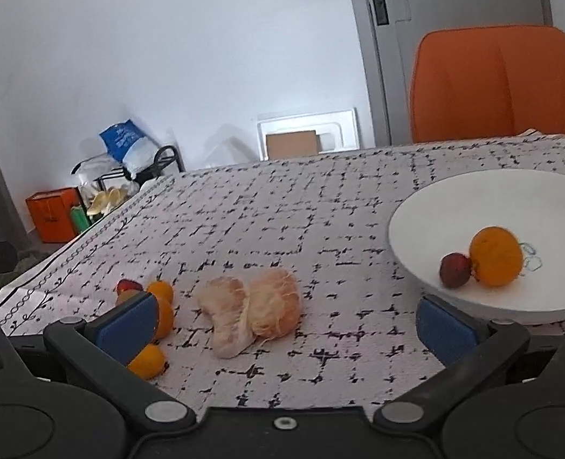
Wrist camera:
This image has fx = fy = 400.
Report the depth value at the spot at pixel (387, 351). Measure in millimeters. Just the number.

240

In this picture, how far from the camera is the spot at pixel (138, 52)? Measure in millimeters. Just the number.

1840

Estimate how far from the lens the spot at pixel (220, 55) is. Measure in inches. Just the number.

69.2

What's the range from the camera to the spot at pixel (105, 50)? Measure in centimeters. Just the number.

186.7

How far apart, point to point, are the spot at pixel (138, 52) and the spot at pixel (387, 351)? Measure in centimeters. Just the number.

204.5

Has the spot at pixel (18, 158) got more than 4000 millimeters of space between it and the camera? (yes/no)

No.

